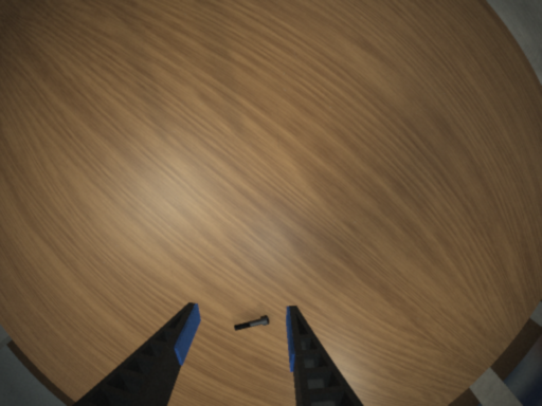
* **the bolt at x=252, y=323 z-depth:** 19cm
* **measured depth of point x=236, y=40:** 15cm
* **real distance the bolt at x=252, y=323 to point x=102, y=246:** 17cm
